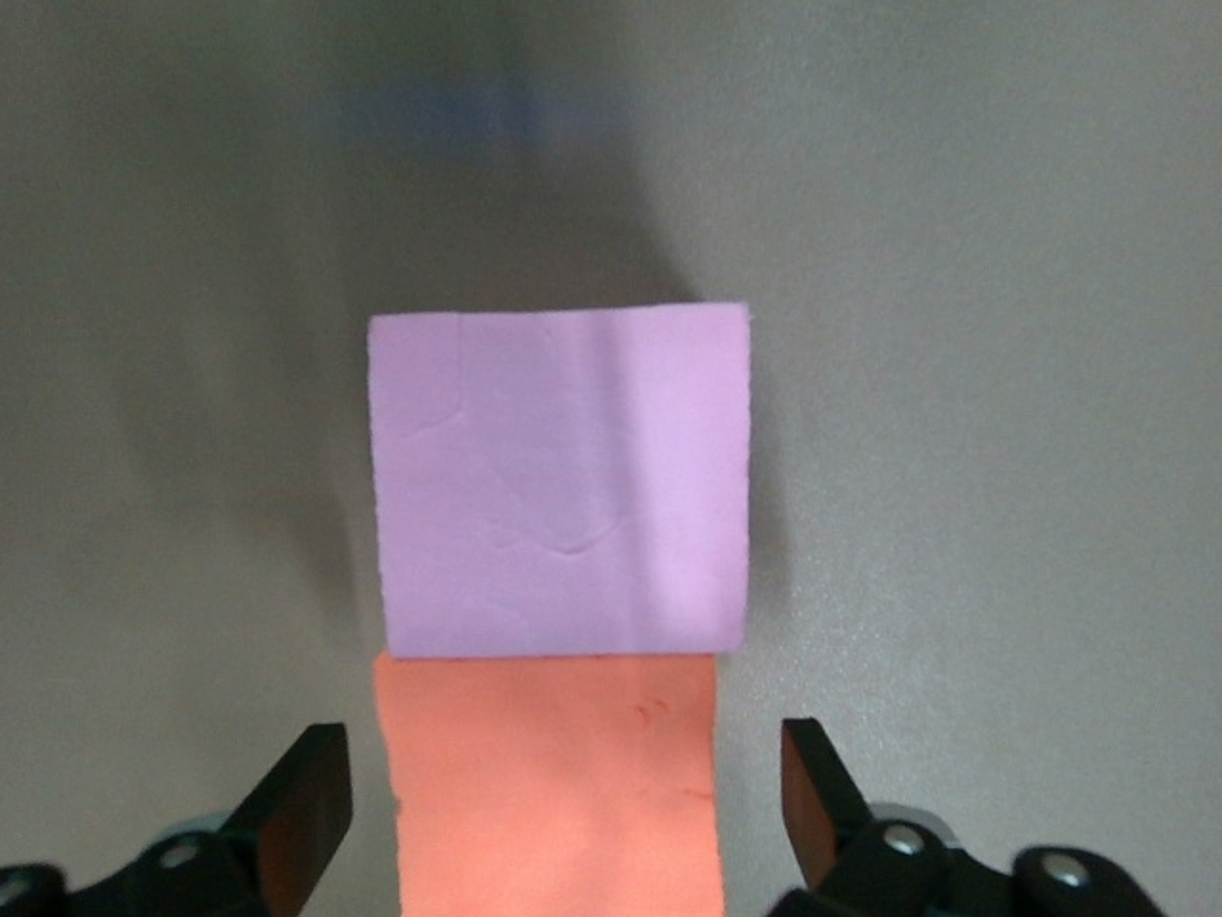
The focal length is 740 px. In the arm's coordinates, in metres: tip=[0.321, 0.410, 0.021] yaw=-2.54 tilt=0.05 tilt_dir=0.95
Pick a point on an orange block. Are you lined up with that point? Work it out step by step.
Orange block: pixel (550, 784)
Where the gripper would land: (567, 730)
Gap right in the image ≈ 0.000 m
Gap up in the image ≈ 0.006 m (as if seen from straight overhead; perspective puts the point's pixel below the landing spot)
Image right, in the arm's axes = (cos(yaw), sin(yaw)) = (cos(-2.54), sin(-2.54)) = (-0.824, -0.566)
Image up, in the arm's axes = (-sin(yaw), cos(yaw)) = (0.566, -0.824)
Move = gap right × image right + gap up × image up = 0.000 × (-0.824, -0.566) + 0.006 × (0.566, -0.824) = (0.003, -0.005) m
Goal = tip + move = (0.321, 0.410) + (0.003, -0.005) = (0.324, 0.405) m
Distance to move = √(0.003² + (-0.005)²) = 0.006 m
Lined up (within 0.02 m)? 0.006 < 0.02, so yes
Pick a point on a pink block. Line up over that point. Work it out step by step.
Pink block: pixel (560, 478)
Where the gripper would land: (567, 730)
Gap right in the image ≈ 0.003 m
Gap up in the image ≈ 0.061 m
Image right, in the arm's axes = (cos(yaw), sin(yaw)) = (cos(-2.54), sin(-2.54)) = (-0.824, -0.566)
Image up, in the arm's axes = (-sin(yaw), cos(yaw)) = (0.566, -0.824)
Move = gap right × image right + gap up × image up = 0.003 × (-0.824, -0.566) + 0.061 × (0.566, -0.824) = (0.032, -0.052) m
Goal = tip + move = (0.321, 0.410) + (0.032, -0.052) = (0.353, 0.358) m
Distance to move = √(0.032² + (-0.052)²) = 0.061 m
Lined up before the move (within 0.02 m)? 0.061 ≥ 0.02, so no
